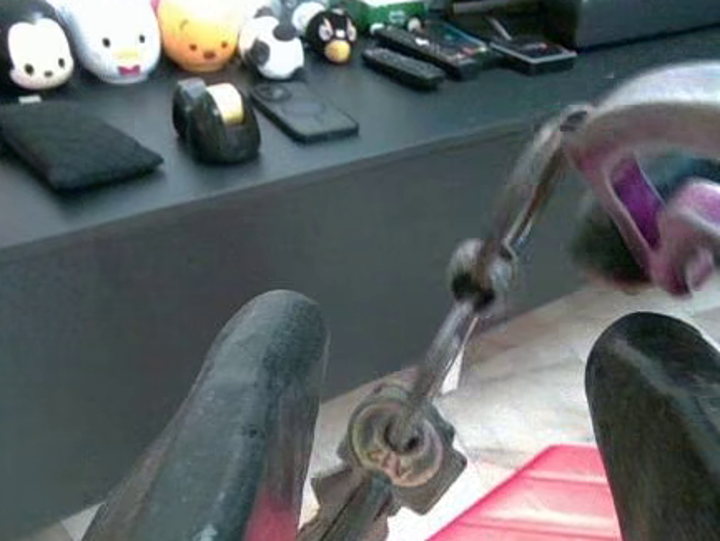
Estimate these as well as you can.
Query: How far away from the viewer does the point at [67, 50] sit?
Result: 80.3 cm.
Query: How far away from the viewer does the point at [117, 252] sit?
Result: 61.0 cm.
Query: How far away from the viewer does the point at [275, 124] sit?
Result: 77.3 cm.
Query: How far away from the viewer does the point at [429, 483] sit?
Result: 12.4 cm.
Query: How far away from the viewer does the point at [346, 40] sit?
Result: 94.8 cm.
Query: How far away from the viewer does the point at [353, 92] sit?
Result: 86.4 cm.
